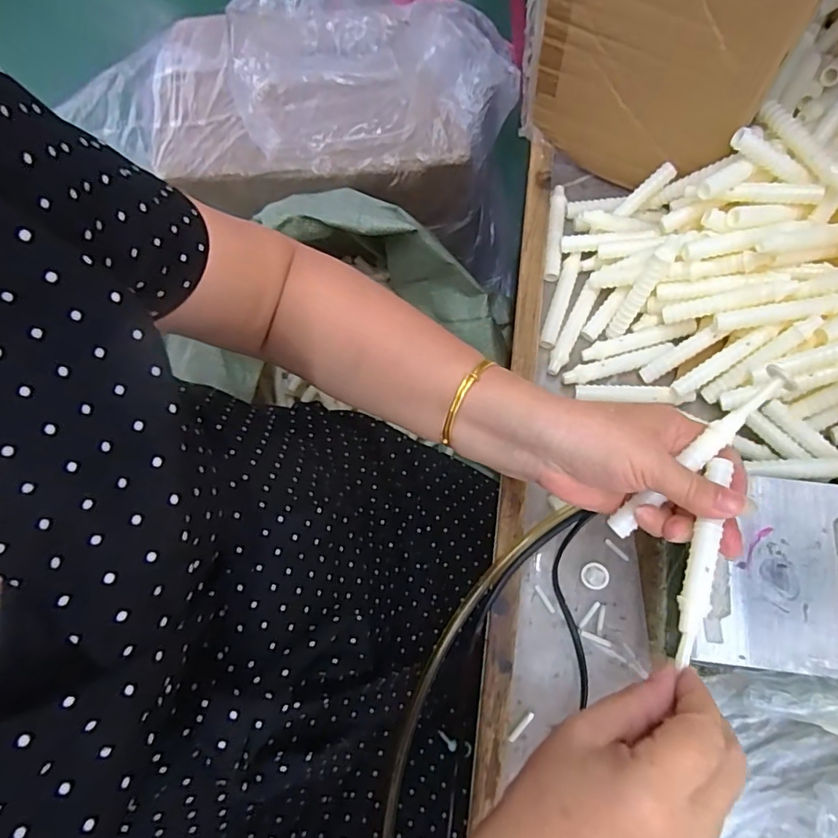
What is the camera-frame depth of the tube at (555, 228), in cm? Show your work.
Edge pixels: (560, 185), (551, 282)
Physical size parallel to the image plane ≈ 8.5 cm
Size in pixels = √((560 − 551)² + (282 − 185)²) = 97 px
Focal length ≈ 540 px
Distance = focal length × physical size / size in pixels = 540 × 8.5 / 97 = 47.3 cm
